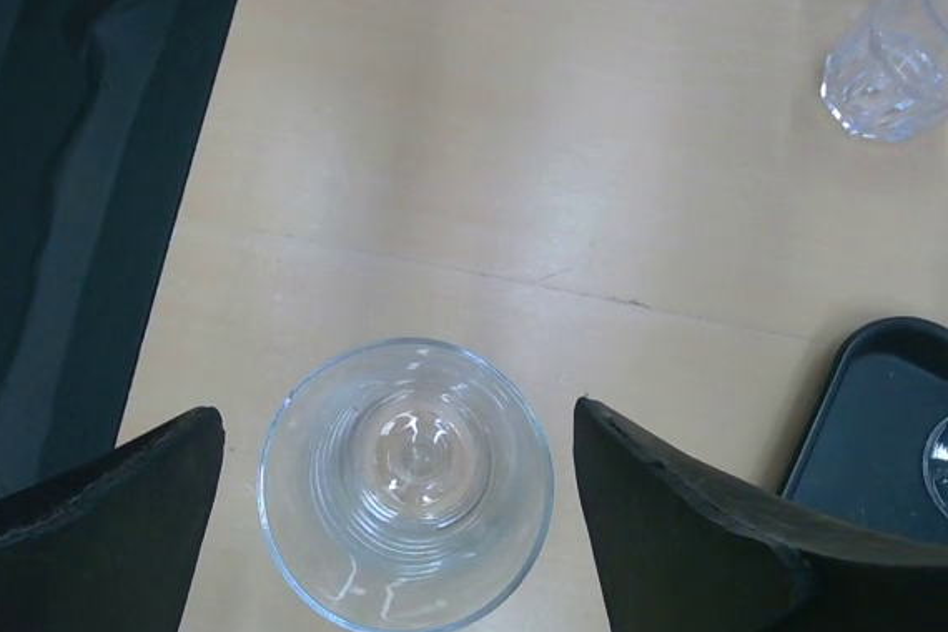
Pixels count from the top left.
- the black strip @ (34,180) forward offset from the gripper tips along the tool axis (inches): 8.9
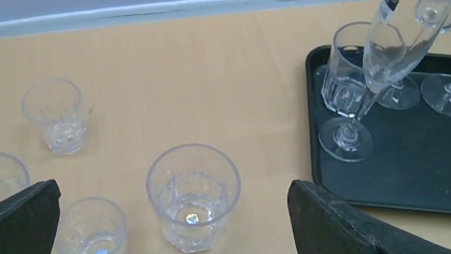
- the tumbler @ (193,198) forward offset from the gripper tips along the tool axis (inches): 6.4
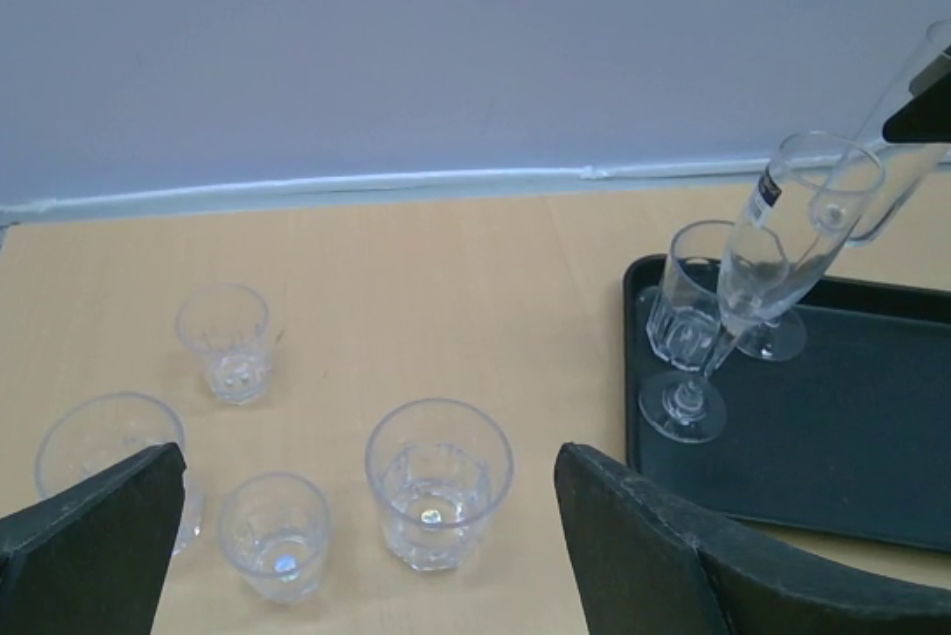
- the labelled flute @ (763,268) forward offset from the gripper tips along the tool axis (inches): 8.0
